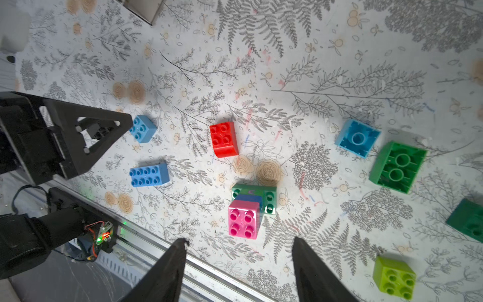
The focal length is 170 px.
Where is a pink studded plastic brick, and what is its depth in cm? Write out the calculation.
Location: (244, 211)
Edges: (228, 217), (259, 220)
Apparent size = √((259 − 228)² + (220 − 217)²) = 31 px
Real size ≈ 3.4 cm
Distance = focal length × real size / apparent size = 170 × 3.4 / 31 = 18.6 cm
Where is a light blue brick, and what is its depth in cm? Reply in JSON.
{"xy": [143, 130], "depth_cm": 27.5}
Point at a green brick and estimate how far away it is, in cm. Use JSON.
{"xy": [400, 159], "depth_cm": 18.5}
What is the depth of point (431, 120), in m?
0.188
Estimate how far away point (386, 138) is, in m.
0.202
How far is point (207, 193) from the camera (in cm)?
28.1
